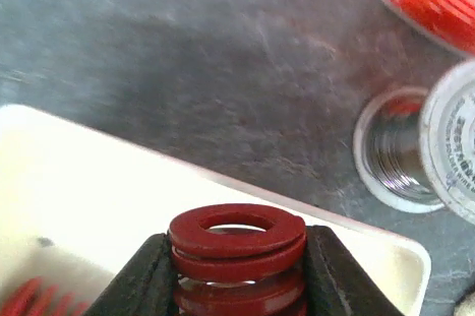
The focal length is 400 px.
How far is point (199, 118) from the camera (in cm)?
19.9
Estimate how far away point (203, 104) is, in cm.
20.1
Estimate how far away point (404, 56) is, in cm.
21.4
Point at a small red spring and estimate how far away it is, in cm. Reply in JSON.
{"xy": [240, 299], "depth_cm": 7.4}
